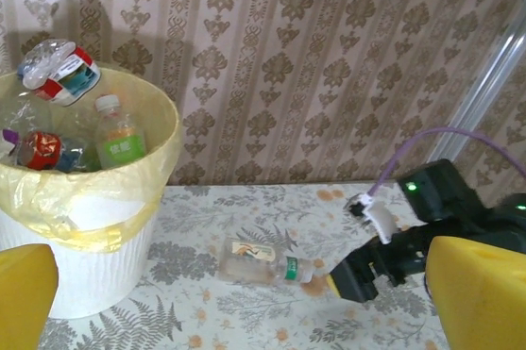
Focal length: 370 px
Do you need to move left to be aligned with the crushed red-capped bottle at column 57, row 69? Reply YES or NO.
YES
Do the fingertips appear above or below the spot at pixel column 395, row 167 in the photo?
below
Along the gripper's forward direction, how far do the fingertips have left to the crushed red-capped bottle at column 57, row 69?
38.2 cm
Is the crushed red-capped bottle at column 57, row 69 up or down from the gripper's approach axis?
down
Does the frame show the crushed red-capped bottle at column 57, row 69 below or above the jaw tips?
above
